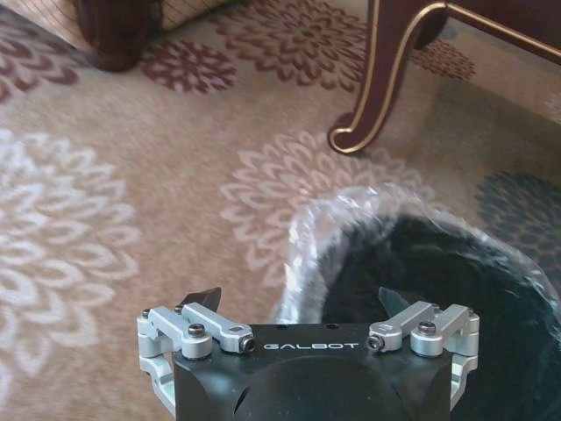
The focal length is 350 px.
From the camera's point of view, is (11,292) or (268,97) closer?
(11,292)

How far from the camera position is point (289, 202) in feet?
2.007

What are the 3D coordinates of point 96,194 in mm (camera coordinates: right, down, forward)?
(-287, -33, 532)

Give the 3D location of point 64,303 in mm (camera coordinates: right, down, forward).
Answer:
(-270, 110, 425)

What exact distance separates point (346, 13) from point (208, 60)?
0.641 m

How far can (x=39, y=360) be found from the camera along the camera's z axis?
38.3 cm

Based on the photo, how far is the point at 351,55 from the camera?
39.92 inches

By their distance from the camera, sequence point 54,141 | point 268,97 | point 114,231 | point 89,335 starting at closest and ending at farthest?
1. point 89,335
2. point 114,231
3. point 54,141
4. point 268,97

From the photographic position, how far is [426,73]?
1055mm

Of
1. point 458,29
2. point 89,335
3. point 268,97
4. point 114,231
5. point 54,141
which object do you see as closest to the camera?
point 89,335

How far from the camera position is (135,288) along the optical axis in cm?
45.7

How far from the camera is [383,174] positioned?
2.346 feet

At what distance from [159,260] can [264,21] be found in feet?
2.766

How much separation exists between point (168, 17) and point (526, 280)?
0.831m

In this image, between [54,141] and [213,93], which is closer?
[54,141]

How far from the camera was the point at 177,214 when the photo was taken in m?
0.543

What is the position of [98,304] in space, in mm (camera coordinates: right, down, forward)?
(-232, 113, 434)

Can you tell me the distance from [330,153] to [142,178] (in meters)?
0.369

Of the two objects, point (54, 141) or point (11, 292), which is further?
point (54, 141)

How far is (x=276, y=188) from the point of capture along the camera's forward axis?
2.047ft

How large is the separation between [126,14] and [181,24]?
285 millimetres

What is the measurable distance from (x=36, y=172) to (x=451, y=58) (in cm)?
124.6

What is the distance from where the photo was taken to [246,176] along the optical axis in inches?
24.64
